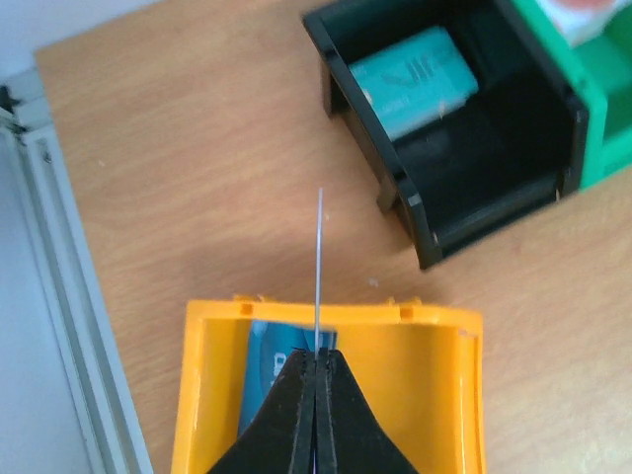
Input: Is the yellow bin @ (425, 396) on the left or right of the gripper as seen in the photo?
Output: Right
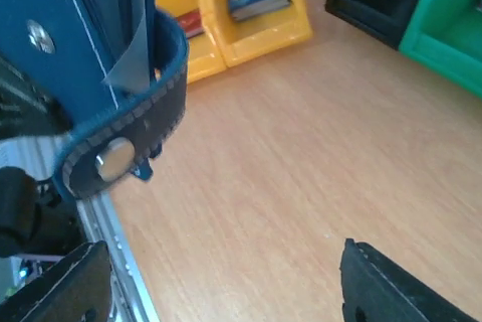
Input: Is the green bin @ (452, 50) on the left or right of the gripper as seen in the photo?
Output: Right
